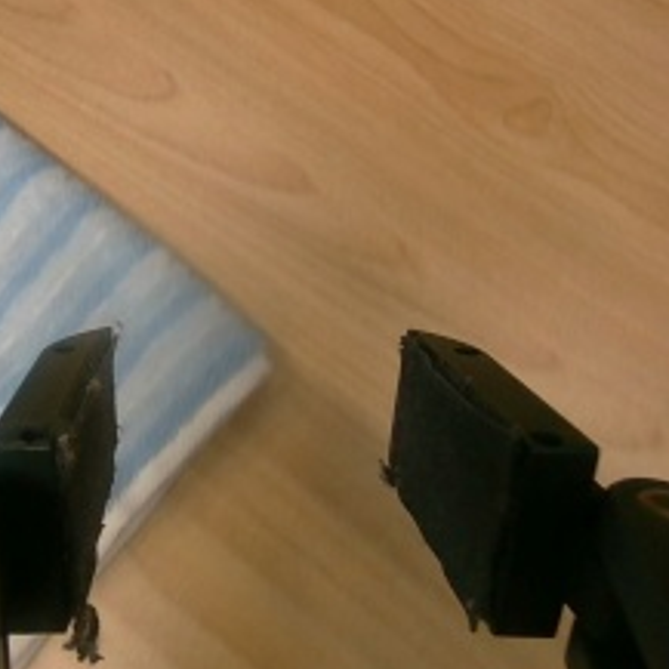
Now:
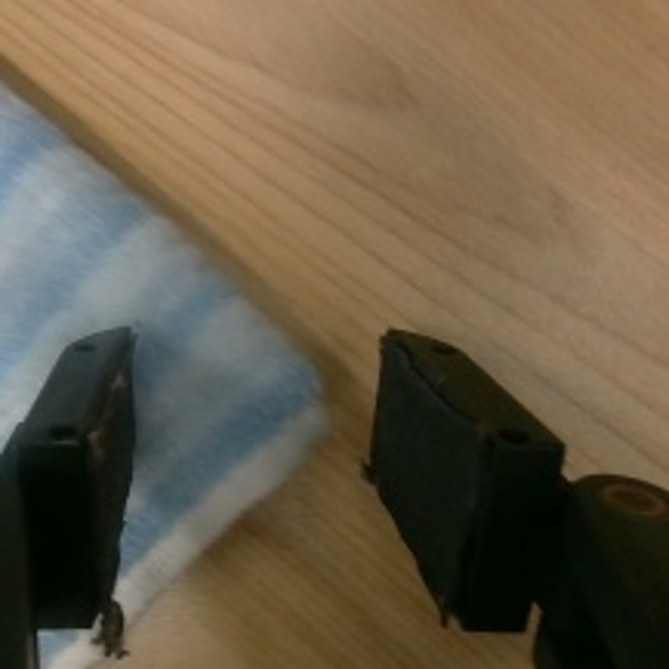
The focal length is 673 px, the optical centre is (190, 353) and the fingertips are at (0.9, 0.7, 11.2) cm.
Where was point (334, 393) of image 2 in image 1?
[279, 363]
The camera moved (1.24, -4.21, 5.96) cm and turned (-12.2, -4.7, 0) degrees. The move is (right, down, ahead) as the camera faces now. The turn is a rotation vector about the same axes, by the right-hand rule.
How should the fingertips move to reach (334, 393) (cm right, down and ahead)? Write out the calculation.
In image 1: (279, 363)
Lens distortion: small
With the camera's turn undone = (279, 363) rotated by (12.2, 4.7, 0) degrees = (338, 217)
Shift in y = 217 - 393 = -176 px
Pixels from centre = 217 - 353 = -136 px
Depth = (focal length * move down - pixels from centre * move ahead) / shift = (673 * (-4.21) - (-136) * 5.96) / (-176) = (-2833.33 - (-810.56)) / (-176) = -2022.77 / (-176) = 11.5 cm
Right of the camera = (x - centre x) * depth / focal length = (334 - 190) * 11.5 / 673 = 2.5 cm
Down from the camera = (y - centre y) * depth / focal length = (393 - 353) * 11.5 / 673 = 0.7 cm
Offset = (right, down, depth) - fingertips = (2.5, 0.7, 11.5) - (0.9, 0.7, 11.2) = (1.6, 0.0, 0.3) cm
If I closed now, would that point be between the fingertips? yes
